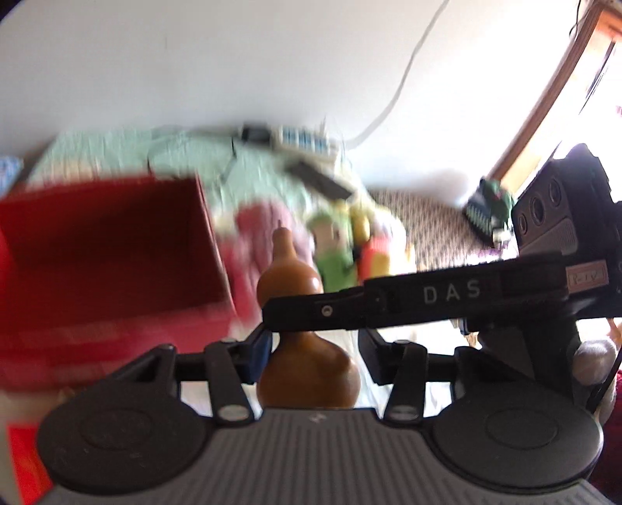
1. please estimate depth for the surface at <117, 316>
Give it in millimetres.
284 mm.
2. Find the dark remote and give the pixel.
<319, 180>
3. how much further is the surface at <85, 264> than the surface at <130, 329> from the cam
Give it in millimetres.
110 mm.
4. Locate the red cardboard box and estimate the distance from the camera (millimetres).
<97, 233>, 296 mm
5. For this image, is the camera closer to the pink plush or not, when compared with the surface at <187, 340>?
No.
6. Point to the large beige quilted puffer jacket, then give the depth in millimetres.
Not in the image.
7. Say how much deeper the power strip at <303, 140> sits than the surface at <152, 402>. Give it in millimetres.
659 mm.
